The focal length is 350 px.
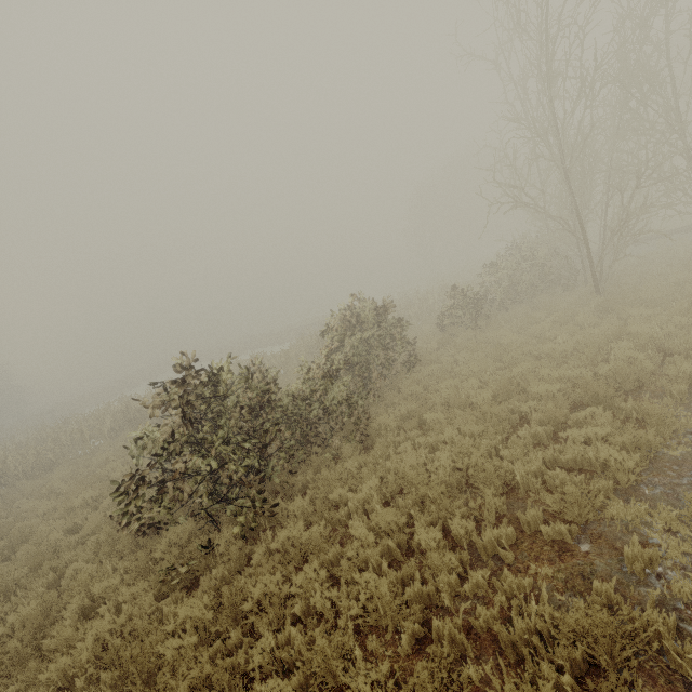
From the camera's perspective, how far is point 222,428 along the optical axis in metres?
5.94

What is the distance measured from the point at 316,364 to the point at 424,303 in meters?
15.7

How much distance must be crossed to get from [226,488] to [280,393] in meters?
2.56

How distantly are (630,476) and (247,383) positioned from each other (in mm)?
6526

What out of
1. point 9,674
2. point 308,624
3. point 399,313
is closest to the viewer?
point 308,624

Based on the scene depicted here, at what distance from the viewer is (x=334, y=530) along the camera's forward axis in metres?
6.39

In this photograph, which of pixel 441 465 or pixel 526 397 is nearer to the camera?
pixel 441 465

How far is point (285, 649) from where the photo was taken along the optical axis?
13.9 ft

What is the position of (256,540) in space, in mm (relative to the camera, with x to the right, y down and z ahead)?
(-1771, 3854, 6871)

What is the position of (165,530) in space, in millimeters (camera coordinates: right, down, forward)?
(-3821, 3913, 7344)

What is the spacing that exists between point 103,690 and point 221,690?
2133 millimetres

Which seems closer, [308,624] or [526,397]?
[308,624]

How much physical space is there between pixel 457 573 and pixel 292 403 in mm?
5146

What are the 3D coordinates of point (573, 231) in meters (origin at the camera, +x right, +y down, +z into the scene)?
(8.89, -4.45, 13.51)

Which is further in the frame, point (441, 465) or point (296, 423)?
point (296, 423)

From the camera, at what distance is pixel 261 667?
4.38 m

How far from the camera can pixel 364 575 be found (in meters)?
4.40

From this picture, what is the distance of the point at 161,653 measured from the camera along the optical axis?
189 inches

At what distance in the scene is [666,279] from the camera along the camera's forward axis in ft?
44.2

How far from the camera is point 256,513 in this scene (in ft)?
20.6

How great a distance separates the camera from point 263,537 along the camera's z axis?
675cm

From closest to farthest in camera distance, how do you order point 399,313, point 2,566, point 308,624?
1. point 308,624
2. point 2,566
3. point 399,313
